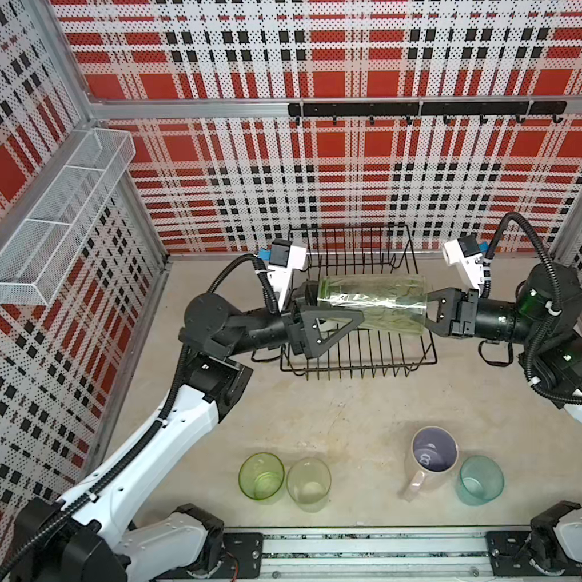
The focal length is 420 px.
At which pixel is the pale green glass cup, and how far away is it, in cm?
(309, 473), 73.9 cm
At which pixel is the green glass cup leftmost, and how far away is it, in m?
(262, 475), 0.831 m
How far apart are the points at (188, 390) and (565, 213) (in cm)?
109.2
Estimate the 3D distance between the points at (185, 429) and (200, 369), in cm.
9.0
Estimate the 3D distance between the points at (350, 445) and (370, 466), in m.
0.06
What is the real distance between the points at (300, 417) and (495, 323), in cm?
51.9
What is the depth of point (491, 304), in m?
0.57
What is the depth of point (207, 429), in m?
0.53
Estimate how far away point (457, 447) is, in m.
0.76
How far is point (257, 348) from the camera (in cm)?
57.9
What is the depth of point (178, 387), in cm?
53.3
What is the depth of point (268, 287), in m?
0.55
